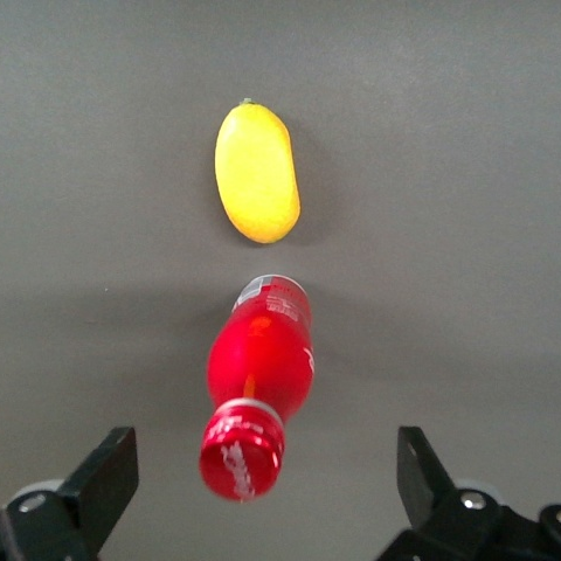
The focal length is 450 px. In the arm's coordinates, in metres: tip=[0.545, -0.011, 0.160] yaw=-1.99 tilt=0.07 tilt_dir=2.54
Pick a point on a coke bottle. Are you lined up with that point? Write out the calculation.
Coke bottle: at (258, 374)
Where the gripper would land: (262, 435)
Error right in the picture ≈ -0.003 m
Error up in the picture ≈ 0.010 m
Picture right, in the arm's axes = (cos(yaw), sin(yaw)) = (cos(-1.99), sin(-1.99)) = (-0.407, -0.913)
Picture up, in the arm's axes = (-sin(yaw), cos(yaw)) = (0.913, -0.407)
Move = error right × picture right + error up × picture up = -0.003 × (-0.407, -0.913) + 0.010 × (0.913, -0.407) = (0.010, -0.001) m
Goal = tip + move = (0.545, -0.011) + (0.010, -0.001) = (0.555, -0.012) m
Length of the move = √(0.010² + (-0.001)²) = 0.010 m
Lined up (within 0.02 m)? 0.010 < 0.02, so yes
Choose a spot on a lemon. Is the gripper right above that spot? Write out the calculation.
Lemon: at (256, 172)
Where the gripper would land: (262, 435)
Error right in the picture ≈ -0.010 m
Error up in the picture ≈ 0.094 m
Picture right, in the arm's axes = (cos(yaw), sin(yaw)) = (cos(-1.99), sin(-1.99)) = (-0.407, -0.913)
Picture up, in the arm's axes = (-sin(yaw), cos(yaw)) = (0.913, -0.407)
Move = error right × picture right + error up × picture up = -0.010 × (-0.407, -0.913) + 0.094 × (0.913, -0.407) = (0.090, -0.029) m
Goal = tip + move = (0.545, -0.011) + (0.090, -0.029) = (0.635, -0.040) m
Length of the move = √(0.090² + (-0.029)²) = 0.095 m
Lined up (within 0.02 m)? 0.095 ≥ 0.02, so no
